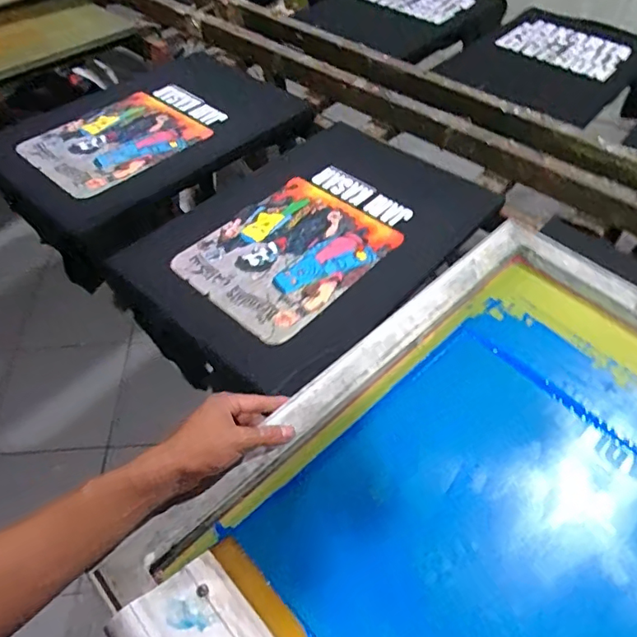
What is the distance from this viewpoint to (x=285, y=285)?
2.613 feet

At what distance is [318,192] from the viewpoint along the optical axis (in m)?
0.939

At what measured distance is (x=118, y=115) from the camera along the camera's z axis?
107.0cm

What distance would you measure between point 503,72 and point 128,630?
1487 mm

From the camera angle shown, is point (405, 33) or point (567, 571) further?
point (405, 33)

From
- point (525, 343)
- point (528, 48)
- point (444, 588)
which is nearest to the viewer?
point (444, 588)

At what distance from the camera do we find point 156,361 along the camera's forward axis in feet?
5.829

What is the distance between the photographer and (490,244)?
70.4 cm

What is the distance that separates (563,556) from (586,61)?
4.292 feet

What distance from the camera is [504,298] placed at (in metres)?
0.674

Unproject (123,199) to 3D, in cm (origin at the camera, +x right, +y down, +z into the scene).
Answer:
(-38.1, -23.3, 98.6)

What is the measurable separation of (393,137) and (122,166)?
0.583 meters

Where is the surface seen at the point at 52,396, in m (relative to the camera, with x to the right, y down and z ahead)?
(-0.924, 0.268, 1.777)

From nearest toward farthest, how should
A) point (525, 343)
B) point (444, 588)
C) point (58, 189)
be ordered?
1. point (444, 588)
2. point (525, 343)
3. point (58, 189)

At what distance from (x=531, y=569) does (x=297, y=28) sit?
56.20 inches

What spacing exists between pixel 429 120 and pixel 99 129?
70.2 cm

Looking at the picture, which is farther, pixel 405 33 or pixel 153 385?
pixel 153 385

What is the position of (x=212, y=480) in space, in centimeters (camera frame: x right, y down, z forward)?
(-10.2, 15.6, 49.7)

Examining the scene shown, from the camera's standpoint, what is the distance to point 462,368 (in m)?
0.619

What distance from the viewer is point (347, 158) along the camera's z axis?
102.6 centimetres

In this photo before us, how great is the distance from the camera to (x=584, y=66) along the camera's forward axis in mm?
1306

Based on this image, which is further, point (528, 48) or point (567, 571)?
point (528, 48)

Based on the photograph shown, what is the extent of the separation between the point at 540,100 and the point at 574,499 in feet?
3.783
